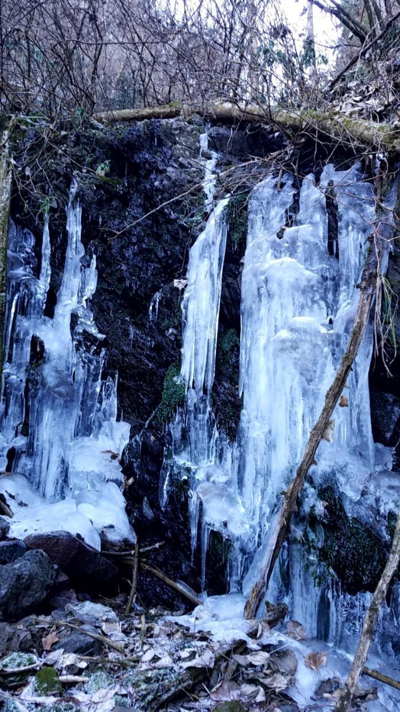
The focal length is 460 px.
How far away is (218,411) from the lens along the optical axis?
414cm

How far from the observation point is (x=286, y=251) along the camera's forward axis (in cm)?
402

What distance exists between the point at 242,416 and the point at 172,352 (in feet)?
3.40

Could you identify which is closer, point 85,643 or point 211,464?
point 85,643

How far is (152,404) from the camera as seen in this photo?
14.9ft

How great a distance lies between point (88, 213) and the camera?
4.73m

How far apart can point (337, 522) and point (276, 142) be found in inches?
143

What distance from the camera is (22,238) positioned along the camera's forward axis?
466 centimetres

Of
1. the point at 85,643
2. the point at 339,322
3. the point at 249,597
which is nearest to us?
the point at 85,643

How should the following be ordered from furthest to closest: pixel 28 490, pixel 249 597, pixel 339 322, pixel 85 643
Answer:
pixel 28 490
pixel 339 322
pixel 249 597
pixel 85 643

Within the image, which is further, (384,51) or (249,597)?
(384,51)

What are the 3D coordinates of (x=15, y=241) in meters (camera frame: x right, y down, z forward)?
(-1.85, -1.14, 4.63)

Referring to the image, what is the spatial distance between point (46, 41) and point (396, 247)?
4713mm

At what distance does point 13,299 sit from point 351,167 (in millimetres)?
3374

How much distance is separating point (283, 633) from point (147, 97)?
19.7 ft

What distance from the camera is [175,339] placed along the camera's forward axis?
14.9 feet

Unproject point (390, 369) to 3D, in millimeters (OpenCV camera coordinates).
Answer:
(1545, 106, 3742)

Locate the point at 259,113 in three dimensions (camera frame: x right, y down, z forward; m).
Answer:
(0.59, -2.41, 4.59)

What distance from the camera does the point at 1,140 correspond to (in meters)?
4.56

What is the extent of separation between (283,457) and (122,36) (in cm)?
558

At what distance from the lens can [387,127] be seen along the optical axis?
150 inches

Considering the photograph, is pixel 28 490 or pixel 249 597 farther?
pixel 28 490

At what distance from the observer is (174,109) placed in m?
5.01
